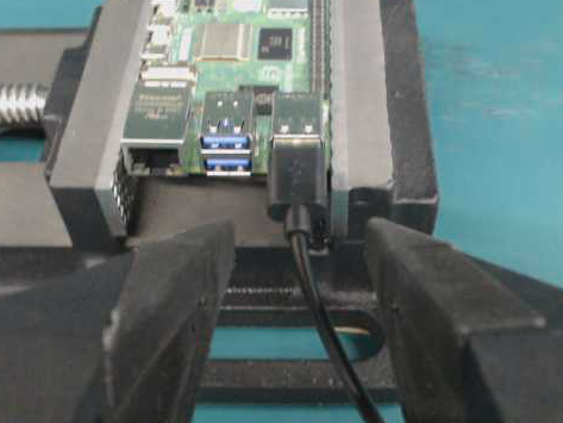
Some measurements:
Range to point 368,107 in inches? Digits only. 8.8
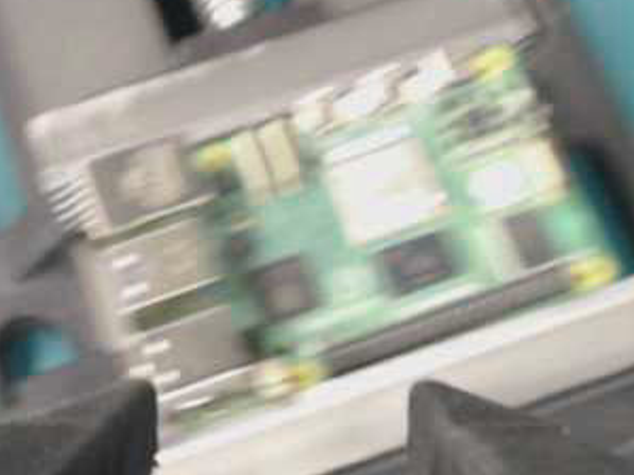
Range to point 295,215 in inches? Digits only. 10.8
